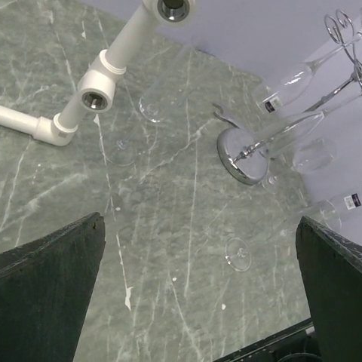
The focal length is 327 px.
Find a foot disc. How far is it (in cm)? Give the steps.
Position in the image: (237, 254)
Edges: (238, 238), (238, 271)
Size in the image = 271 - 238 = 33 px
Real size ≈ 6.4 cm
Distance = focal length · real size / size in the image = 327 · 6.4 / 33 = 63.4 cm
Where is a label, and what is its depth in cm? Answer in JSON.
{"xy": [347, 204], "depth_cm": 62.5}
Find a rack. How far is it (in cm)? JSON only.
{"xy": [244, 155], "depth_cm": 75.9}
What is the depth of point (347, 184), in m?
0.89
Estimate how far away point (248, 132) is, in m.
0.81
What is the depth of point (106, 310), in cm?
43.1
